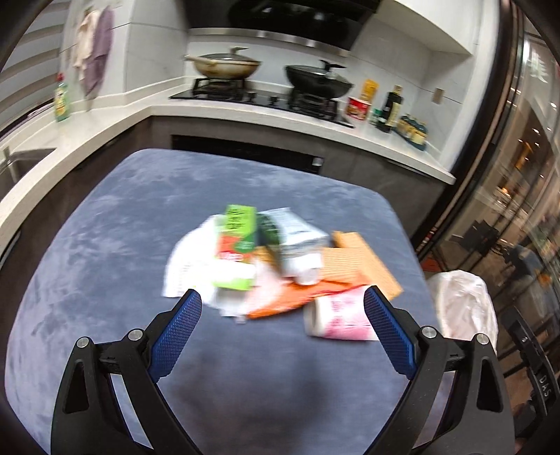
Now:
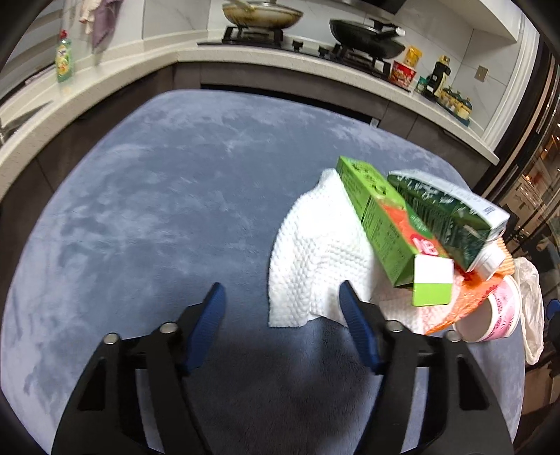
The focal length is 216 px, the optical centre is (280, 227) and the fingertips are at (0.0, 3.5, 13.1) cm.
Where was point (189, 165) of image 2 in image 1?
[143, 212]
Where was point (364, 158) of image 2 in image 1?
[262, 201]
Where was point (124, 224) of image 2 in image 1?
[106, 245]
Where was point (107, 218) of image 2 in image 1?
[97, 241]
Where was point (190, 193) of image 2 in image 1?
[141, 230]
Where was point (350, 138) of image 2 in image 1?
[262, 184]
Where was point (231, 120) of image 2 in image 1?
[175, 178]
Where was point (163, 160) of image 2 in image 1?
[129, 208]
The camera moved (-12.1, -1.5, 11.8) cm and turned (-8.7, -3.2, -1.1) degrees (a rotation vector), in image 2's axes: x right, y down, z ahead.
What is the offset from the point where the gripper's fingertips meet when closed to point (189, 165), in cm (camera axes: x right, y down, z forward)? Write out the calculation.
Match in image 1: (143, 212)
Lens distortion: too large to triangulate
Estimated depth ≈ 19.3 cm
Right of the camera ≈ -9.0 cm
Down from the camera ≈ -6.2 cm
From the fingertips = (right, down, depth) − fingertips = (-9.0, -6.2, 19.3) − (0.0, 3.5, 13.1) = (-9.0, -9.7, 6.2) cm
Between the fingers? no
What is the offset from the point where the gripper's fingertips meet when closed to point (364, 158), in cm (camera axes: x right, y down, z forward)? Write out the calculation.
Match in image 1: (262, 201)
Lens distortion: too large to triangulate
Estimated depth ≈ 27.0 cm
Right of the camera ≈ 11.5 cm
Down from the camera ≈ -9.6 cm
From the fingertips = (right, down, depth) − fingertips = (11.5, -9.6, 27.0) − (0.0, 3.5, 13.1) = (11.5, -13.1, 13.9) cm
Between the fingers? no
